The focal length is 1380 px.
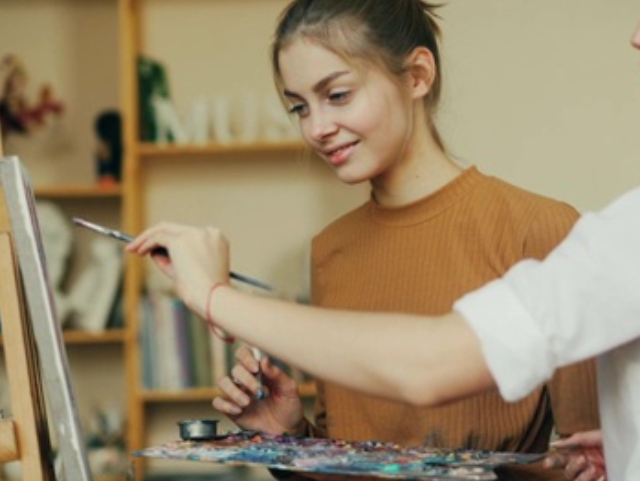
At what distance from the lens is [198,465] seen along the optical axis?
457 centimetres

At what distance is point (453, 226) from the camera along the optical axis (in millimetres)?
1932

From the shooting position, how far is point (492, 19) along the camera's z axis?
15.8ft

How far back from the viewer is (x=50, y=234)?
15.0 feet

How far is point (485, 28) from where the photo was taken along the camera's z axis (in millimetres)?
4808

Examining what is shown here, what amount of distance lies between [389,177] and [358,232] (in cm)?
11

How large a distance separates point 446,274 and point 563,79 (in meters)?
3.02

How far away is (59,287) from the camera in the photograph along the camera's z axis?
4609 millimetres

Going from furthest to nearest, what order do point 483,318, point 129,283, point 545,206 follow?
point 129,283 → point 545,206 → point 483,318

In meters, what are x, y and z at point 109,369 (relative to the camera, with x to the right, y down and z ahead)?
(-0.72, 0.44, 4.73)

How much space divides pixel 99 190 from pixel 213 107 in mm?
464

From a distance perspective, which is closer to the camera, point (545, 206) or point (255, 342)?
point (255, 342)

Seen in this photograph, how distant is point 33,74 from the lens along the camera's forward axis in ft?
15.8

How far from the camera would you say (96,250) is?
4560mm

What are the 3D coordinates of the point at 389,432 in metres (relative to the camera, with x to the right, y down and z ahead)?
(0.10, 0.26, 1.89)

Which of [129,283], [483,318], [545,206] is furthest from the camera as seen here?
[129,283]

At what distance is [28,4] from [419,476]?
12.2ft

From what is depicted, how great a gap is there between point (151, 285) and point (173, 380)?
35 centimetres

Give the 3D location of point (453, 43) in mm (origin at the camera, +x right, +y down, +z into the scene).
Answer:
(468, -689, 4813)

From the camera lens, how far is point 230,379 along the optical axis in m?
1.99

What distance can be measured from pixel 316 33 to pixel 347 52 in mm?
51

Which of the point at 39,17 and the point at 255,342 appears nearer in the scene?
the point at 255,342

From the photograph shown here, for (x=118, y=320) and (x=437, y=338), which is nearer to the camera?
(x=437, y=338)
